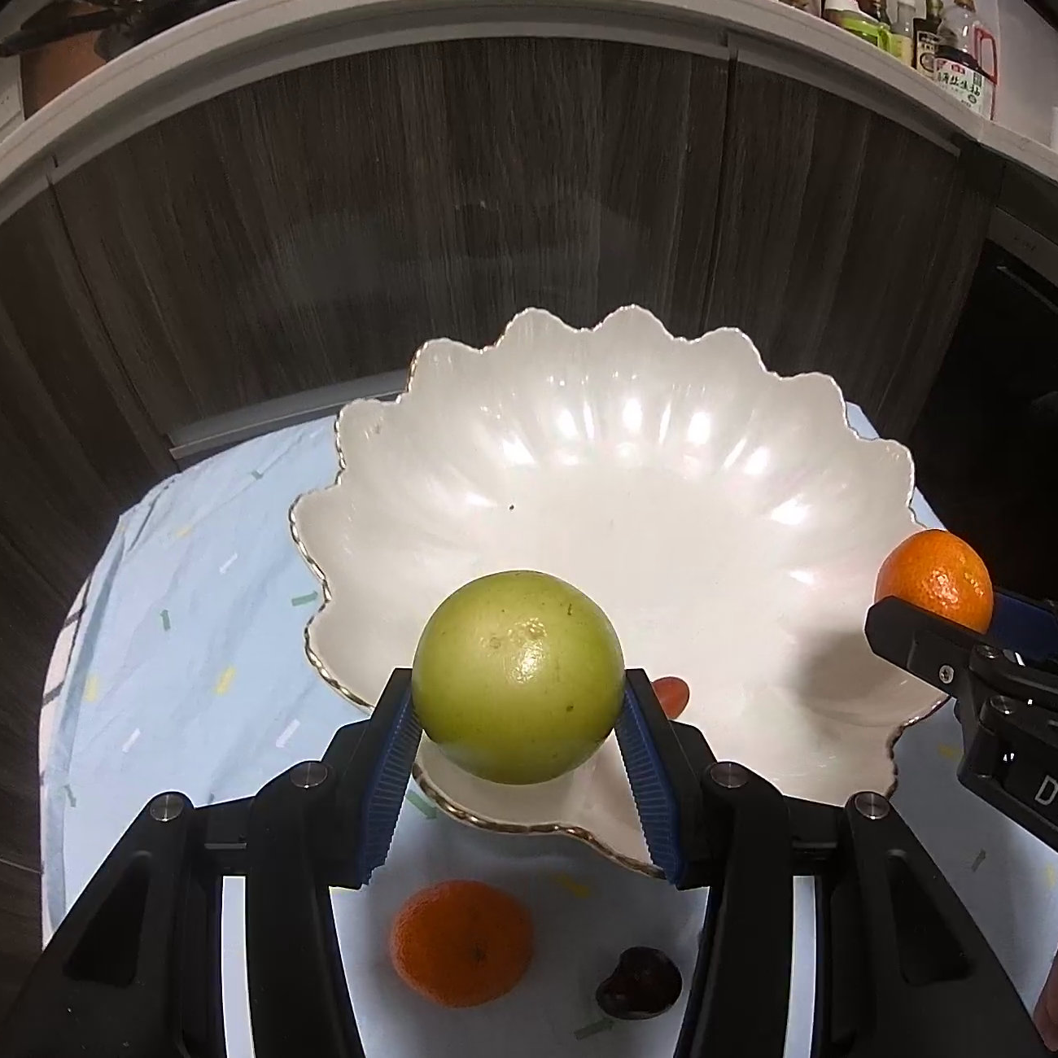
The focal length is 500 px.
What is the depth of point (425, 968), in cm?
11.1
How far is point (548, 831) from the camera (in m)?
0.12
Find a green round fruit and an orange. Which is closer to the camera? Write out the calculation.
Green round fruit: pixel (516, 681), depth ~ 8.8 cm
Orange: pixel (462, 938), depth ~ 11.8 cm
Compare the depths: 8.8 < 11.8
Answer: green round fruit
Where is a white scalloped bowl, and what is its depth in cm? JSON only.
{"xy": [701, 490], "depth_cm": 26.7}
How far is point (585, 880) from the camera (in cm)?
15.6
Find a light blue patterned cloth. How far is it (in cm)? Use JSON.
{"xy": [181, 681], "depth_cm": 20.4}
